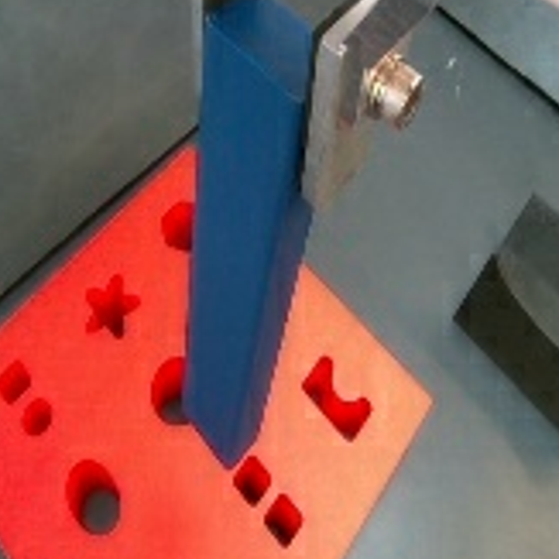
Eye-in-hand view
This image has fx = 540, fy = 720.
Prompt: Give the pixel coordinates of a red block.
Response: <173, 444>

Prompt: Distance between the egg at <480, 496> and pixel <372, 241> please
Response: I don't see the egg anywhere in the frame.

